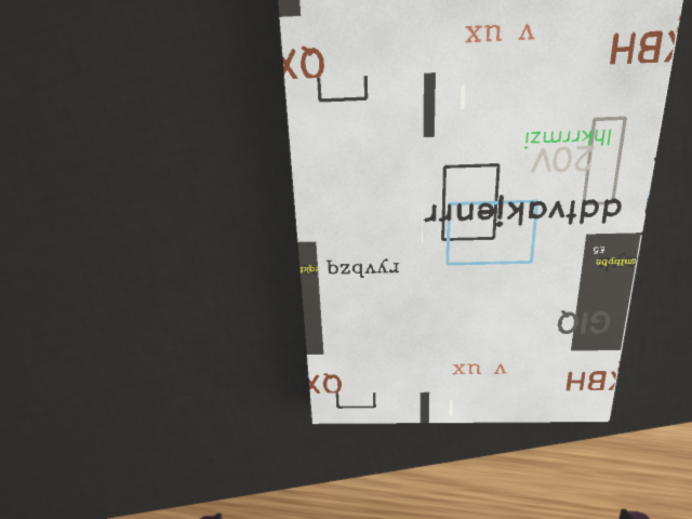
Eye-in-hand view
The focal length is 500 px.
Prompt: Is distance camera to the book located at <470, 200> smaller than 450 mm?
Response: yes

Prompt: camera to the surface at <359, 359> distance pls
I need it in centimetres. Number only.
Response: 22.9

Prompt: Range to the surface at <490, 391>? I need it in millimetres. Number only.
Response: 233

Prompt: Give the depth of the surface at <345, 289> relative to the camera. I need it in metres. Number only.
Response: 0.217

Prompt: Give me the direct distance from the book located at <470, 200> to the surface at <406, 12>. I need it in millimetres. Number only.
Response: 75

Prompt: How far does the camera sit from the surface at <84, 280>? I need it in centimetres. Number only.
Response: 23.6

